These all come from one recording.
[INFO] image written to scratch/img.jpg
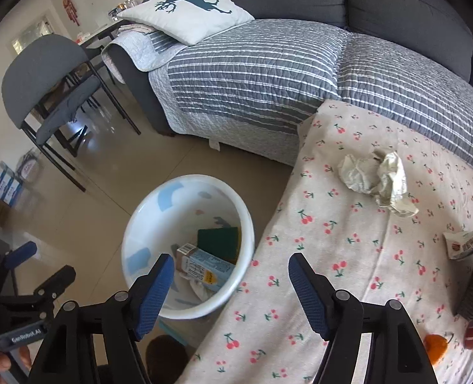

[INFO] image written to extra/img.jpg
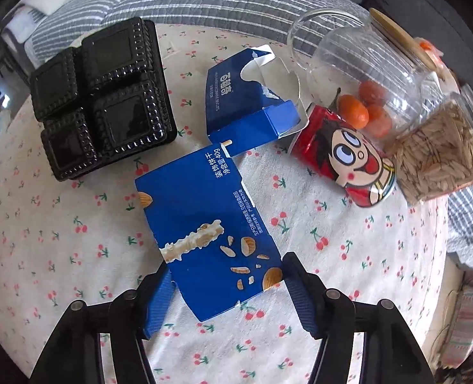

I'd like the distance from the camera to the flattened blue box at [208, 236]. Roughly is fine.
98 millimeters
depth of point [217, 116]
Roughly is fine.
140 millimeters
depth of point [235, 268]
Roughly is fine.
94 millimeters
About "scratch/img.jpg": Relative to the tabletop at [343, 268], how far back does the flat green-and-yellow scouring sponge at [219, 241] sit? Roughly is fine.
192 millimeters
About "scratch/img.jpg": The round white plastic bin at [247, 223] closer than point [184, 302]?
Yes
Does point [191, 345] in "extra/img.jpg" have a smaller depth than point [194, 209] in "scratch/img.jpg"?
Yes
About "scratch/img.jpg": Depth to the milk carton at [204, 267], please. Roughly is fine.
297 millimeters
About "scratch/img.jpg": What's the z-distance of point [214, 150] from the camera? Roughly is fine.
742 millimeters
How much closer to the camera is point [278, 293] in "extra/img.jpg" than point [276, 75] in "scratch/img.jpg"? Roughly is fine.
209 millimeters
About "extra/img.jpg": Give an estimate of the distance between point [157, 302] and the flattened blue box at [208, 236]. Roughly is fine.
42 millimeters
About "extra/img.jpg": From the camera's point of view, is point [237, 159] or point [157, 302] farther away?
Point [237, 159]
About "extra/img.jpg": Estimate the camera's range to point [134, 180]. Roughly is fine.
145 millimeters
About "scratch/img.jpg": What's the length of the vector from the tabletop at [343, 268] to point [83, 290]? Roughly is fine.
857 millimeters
